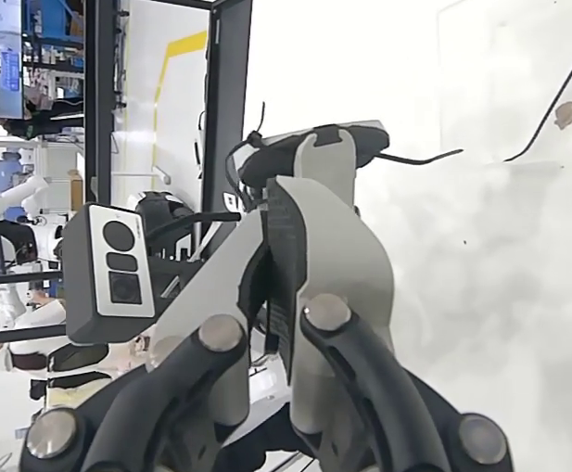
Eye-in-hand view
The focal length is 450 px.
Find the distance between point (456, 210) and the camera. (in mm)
Somewhere near 298 millimeters.
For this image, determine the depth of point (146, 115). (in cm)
Close to 373.7 centimeters.
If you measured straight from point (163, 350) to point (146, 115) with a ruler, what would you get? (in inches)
It comes to 156.5 inches.
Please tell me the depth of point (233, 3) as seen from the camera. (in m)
About 1.124 meters.
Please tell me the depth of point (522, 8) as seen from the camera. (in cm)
It's 23.9 centimeters away.
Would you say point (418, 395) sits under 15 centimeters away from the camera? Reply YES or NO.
YES
